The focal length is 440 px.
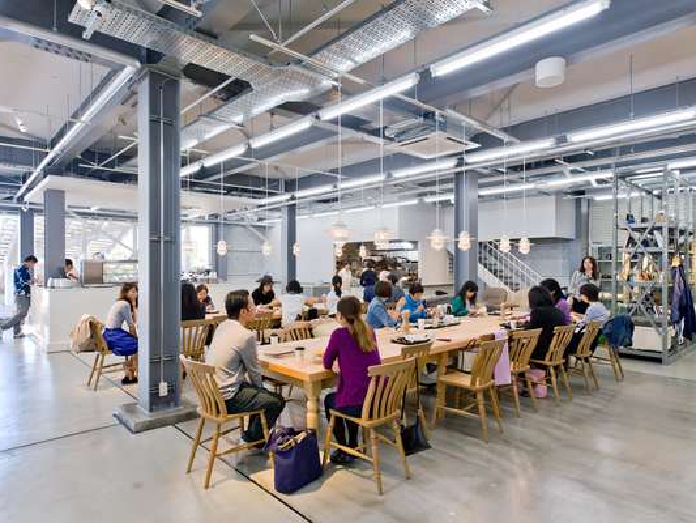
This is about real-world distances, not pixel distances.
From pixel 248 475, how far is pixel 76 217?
43.9 ft

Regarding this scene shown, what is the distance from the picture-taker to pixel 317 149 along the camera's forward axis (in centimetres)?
885

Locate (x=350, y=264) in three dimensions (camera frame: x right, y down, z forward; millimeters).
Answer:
(80, 108, 14600)

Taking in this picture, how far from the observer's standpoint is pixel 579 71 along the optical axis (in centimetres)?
549

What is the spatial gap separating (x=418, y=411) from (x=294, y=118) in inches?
185

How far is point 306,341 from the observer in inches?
165

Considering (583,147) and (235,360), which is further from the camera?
(583,147)

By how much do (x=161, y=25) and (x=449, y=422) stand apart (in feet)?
13.2

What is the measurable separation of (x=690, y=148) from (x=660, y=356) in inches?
125

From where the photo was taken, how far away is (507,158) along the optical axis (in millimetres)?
7490

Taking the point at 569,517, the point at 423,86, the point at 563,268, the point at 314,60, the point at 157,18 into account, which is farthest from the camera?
the point at 563,268

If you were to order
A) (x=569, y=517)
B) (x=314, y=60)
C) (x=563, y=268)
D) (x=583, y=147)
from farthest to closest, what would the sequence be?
(x=563, y=268)
(x=583, y=147)
(x=314, y=60)
(x=569, y=517)

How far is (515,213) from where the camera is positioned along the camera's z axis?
1185 centimetres

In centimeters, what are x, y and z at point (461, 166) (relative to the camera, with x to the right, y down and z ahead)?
(213, -178, 826)

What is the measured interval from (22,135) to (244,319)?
7.46 m

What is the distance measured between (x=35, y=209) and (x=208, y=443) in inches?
472

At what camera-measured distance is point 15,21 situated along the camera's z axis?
324 cm

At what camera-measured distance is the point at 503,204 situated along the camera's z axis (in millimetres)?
12107

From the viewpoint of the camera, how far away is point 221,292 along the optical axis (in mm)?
9576

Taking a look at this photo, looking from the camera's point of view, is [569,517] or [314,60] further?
[314,60]

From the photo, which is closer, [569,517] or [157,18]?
[569,517]

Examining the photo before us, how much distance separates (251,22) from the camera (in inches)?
167

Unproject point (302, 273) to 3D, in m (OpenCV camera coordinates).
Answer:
(-1.60, 0.43, 15.21)
